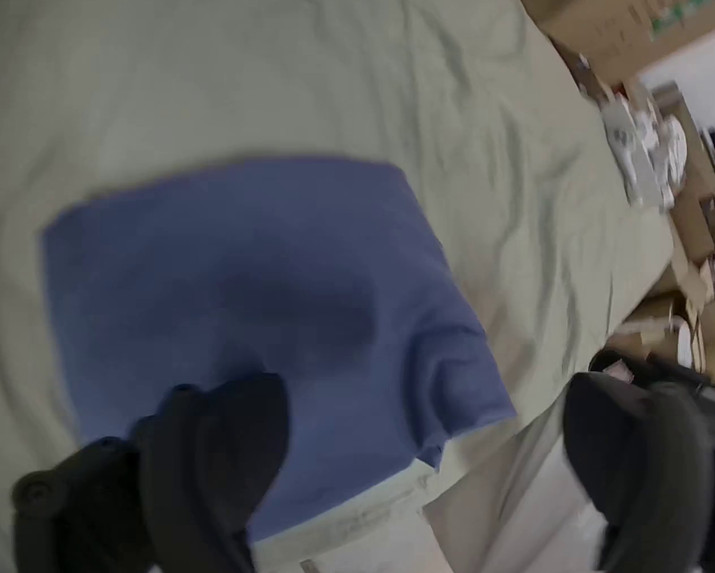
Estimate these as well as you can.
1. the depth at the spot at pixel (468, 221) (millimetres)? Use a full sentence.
The spot at pixel (468, 221) lies at roughly 250 mm from the camera.
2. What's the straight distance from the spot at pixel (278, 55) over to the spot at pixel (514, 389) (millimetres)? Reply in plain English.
Straight-line distance, the spot at pixel (278, 55) to the spot at pixel (514, 389): 333 mm.
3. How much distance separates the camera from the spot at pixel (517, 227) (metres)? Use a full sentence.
Looking through the camera, the spot at pixel (517, 227) is about 0.278 m away.
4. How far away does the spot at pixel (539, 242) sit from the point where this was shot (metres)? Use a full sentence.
The z-distance from the camera to the spot at pixel (539, 242) is 0.289 m.
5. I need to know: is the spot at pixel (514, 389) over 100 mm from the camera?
yes
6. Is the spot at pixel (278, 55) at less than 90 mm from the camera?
no
